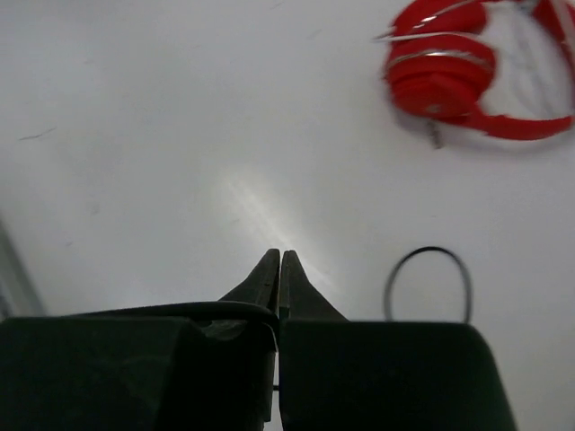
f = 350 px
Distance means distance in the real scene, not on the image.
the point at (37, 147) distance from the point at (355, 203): 34.4 centimetres
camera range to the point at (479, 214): 30.6 centimetres
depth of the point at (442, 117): 31.6 centimetres
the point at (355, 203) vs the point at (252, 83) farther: the point at (252, 83)
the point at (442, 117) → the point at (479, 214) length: 9.2 centimetres
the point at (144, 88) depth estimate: 38.7 centimetres
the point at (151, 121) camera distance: 37.2 centimetres
